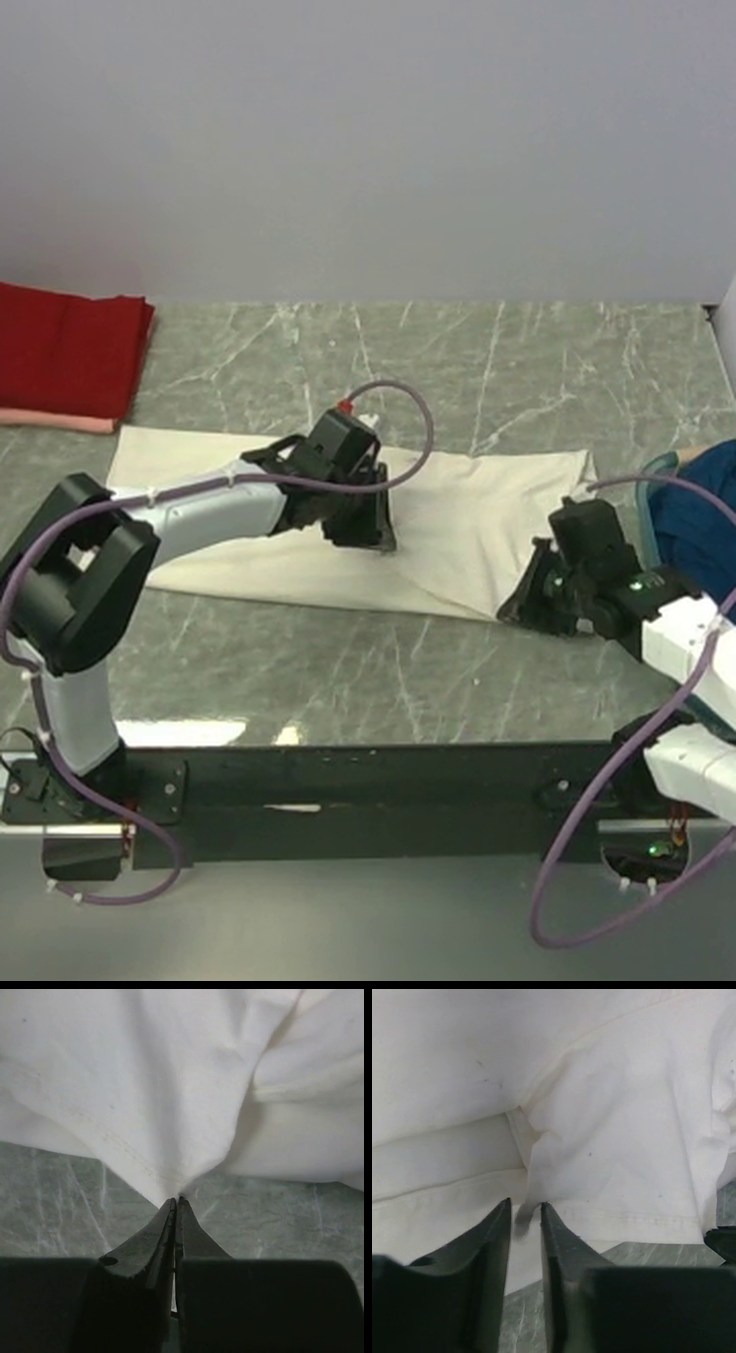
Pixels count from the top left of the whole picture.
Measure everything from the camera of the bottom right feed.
If the gripper moves 3 centimeters in the direction it points, is it still short of the cream cloth at (615, 1125), or not?
yep
Which way must you shift to be aligned with the cream cloth at (615, 1125): left or right?
right
